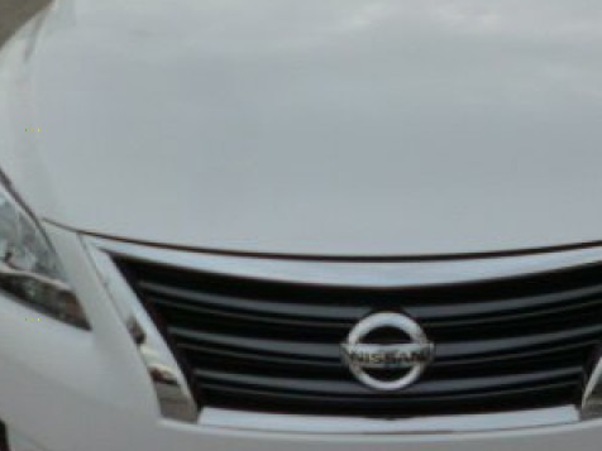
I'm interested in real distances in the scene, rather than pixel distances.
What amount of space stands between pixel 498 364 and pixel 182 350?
1.62ft

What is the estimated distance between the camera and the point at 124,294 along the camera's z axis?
165 centimetres

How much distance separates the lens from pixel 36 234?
1776mm

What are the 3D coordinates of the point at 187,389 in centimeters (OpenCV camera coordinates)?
(-17, 25, 162)

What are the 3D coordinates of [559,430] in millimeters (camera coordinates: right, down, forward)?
(394, 312, 1529)

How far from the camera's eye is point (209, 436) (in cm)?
160

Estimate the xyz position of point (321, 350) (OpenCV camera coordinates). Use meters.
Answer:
(0.03, 0.19, 1.58)

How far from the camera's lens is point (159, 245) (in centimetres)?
163

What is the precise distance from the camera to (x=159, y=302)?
64.6 inches

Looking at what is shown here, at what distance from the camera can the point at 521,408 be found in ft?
5.13

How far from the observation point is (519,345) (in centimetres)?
155

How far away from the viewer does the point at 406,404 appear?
1560 mm

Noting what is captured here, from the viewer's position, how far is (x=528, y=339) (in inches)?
61.2
